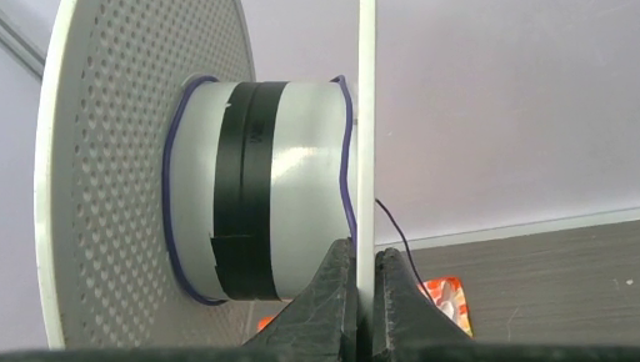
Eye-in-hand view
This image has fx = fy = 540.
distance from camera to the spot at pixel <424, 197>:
89.9 centimetres
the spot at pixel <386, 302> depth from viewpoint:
9.9 centimetres
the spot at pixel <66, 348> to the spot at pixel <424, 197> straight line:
81.7 centimetres
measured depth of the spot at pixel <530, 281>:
77.6 centimetres
